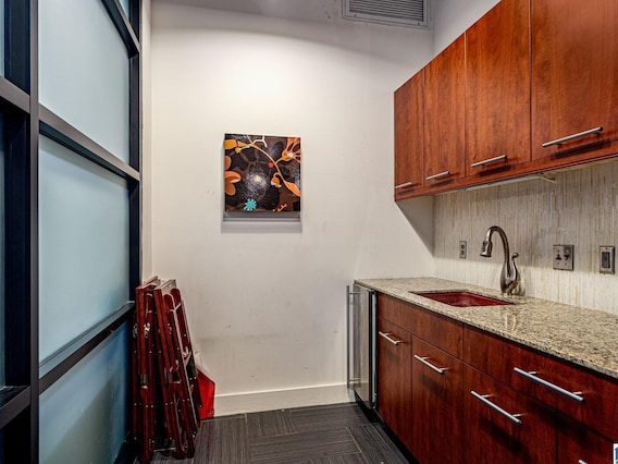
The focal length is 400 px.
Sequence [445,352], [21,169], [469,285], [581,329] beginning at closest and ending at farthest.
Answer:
1. [21,169]
2. [581,329]
3. [445,352]
4. [469,285]

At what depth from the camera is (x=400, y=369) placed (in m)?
2.12

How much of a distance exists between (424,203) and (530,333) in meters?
1.82

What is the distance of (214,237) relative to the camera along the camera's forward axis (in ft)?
8.80

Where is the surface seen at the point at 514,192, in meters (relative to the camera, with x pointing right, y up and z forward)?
(1.12, 0.22, 2.15)

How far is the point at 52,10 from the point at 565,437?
6.54ft

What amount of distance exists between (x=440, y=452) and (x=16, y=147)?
1.89m

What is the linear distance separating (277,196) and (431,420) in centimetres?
162

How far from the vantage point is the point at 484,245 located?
1971 millimetres

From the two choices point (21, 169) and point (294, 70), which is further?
point (294, 70)

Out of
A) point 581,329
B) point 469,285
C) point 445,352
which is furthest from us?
point 469,285

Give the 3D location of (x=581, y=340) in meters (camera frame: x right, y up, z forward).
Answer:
(0.83, -0.33, 1.19)

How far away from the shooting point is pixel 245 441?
2.29m

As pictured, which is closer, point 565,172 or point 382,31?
point 565,172

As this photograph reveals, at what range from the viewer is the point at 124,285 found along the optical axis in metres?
2.22

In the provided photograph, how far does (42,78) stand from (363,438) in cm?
226

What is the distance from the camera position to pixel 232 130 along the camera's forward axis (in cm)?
270

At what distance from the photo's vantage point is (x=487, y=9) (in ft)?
7.77

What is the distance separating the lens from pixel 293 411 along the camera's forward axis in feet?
8.75

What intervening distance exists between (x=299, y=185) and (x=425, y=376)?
1.48 m

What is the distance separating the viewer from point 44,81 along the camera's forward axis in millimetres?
1214

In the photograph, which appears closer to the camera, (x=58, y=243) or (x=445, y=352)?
(x=58, y=243)

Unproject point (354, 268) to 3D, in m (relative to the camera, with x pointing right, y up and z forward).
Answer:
(0.33, -0.27, 2.89)
